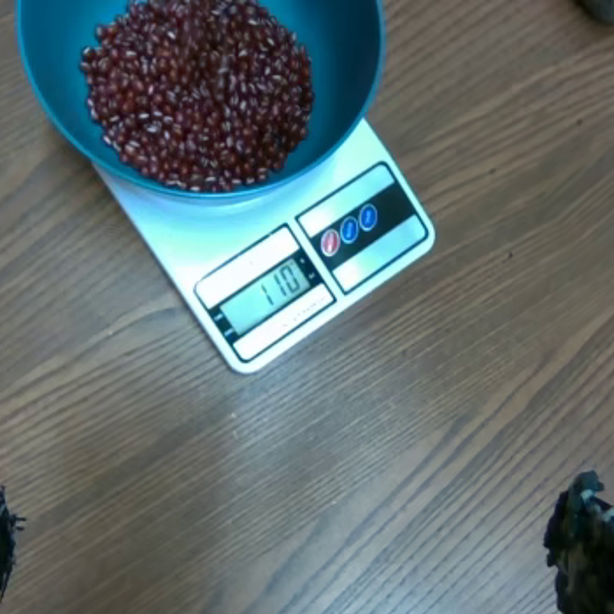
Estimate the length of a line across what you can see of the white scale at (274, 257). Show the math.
Physical span ≈ 15.1 cm
Edge pixels: (170, 276), (378, 138)
Apparent span = √((378 - 170)² + (276 - 138)²) = 250 px
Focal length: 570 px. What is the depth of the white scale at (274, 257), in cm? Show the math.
Depth = focal length × physical span / apparent span = 570 × 15.1 / 250 = 34.4 cm
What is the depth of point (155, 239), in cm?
32.3
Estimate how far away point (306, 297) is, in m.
0.338
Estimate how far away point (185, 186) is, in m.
0.302
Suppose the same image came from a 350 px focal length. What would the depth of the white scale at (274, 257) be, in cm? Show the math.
Depth = focal length × physical span / apparent span = 350 × 15.1 / 250 = 21.1 cm
